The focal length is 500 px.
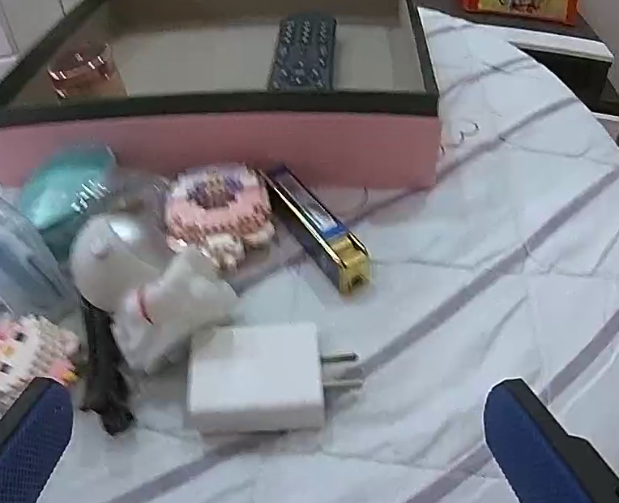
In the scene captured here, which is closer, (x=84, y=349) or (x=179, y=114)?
(x=84, y=349)

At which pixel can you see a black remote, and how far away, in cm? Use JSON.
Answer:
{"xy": [305, 62], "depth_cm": 33.0}

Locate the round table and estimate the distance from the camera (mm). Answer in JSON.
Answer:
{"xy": [447, 337], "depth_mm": 204}

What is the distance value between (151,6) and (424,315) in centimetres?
38.7

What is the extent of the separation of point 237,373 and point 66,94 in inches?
8.55

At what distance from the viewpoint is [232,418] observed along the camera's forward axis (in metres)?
0.17

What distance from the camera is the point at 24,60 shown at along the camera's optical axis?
0.988 ft

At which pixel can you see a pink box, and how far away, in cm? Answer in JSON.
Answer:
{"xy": [204, 147], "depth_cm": 25.9}

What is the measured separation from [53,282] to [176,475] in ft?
0.34

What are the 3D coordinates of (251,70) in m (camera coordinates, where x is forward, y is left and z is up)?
(0.356, 0.042, 0.135)

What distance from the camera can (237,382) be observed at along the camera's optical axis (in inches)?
7.01

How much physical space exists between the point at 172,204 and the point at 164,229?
19mm

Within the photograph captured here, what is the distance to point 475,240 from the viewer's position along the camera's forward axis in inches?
9.42

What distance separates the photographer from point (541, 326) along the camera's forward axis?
20.4cm

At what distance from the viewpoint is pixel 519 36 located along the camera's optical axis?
1.08 m

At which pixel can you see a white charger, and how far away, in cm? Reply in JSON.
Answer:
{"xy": [257, 378], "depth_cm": 18.0}

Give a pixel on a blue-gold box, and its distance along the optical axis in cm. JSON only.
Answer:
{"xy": [318, 232], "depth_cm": 22.7}

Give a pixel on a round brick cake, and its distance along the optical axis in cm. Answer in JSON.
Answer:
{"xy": [216, 208], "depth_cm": 23.8}

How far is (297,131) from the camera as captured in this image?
248 mm

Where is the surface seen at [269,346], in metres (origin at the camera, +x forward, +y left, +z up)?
(0.189, 0.015, -0.036)

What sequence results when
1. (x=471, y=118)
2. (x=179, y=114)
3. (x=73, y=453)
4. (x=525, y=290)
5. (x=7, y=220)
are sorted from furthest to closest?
1. (x=471, y=118)
2. (x=179, y=114)
3. (x=525, y=290)
4. (x=7, y=220)
5. (x=73, y=453)

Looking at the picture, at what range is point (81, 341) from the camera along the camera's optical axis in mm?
202
